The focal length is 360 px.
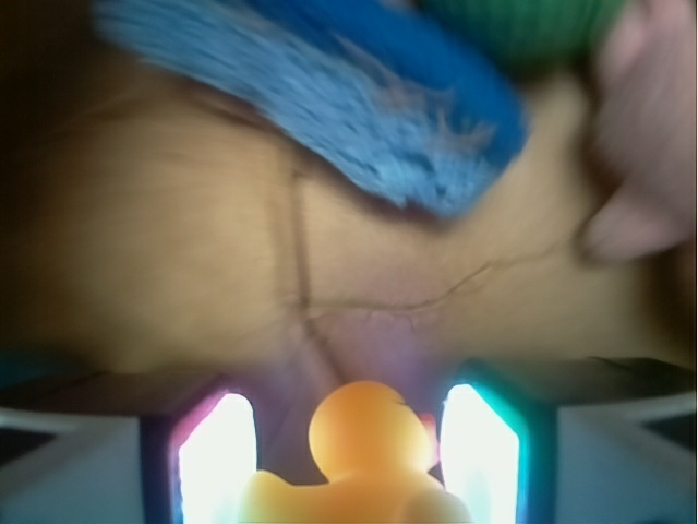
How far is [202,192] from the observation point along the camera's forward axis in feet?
0.325

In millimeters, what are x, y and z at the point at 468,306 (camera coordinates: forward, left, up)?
(94, -36, -10)

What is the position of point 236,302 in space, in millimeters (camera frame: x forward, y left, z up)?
(98, 26, -10)

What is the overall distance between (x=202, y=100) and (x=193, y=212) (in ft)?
0.104

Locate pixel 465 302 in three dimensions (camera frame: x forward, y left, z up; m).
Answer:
(0.094, -0.035, -0.009)

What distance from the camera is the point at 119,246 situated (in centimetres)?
10.1

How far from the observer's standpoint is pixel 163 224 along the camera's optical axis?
10.0cm

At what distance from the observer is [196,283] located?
0.099 meters

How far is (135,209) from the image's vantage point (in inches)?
3.96

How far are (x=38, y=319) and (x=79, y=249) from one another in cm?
2.6

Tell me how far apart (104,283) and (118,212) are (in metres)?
0.021

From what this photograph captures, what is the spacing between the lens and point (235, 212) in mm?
98

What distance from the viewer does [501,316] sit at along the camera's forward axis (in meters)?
0.093

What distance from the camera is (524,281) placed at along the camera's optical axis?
0.093 metres

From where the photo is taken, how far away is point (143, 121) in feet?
0.329

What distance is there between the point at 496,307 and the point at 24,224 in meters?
0.139

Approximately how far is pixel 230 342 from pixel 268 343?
1.1 centimetres

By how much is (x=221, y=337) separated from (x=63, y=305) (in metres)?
0.050
